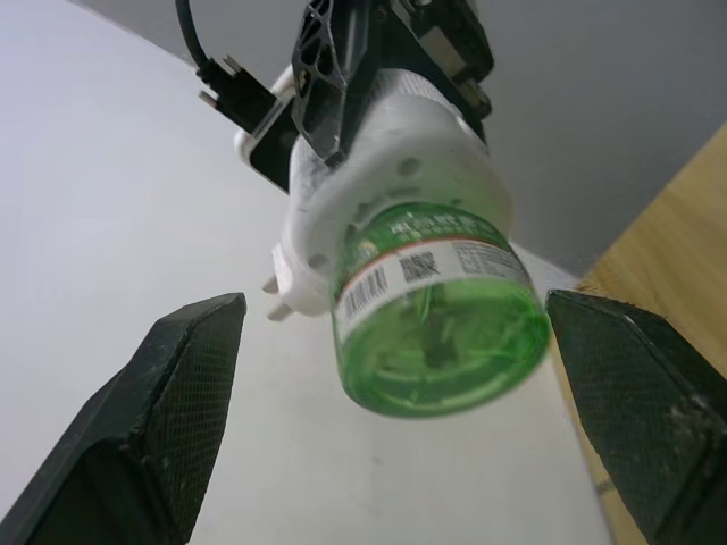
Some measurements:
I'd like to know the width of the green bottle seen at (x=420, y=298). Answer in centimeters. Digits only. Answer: 4.4
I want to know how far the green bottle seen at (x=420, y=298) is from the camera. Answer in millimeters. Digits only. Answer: 89
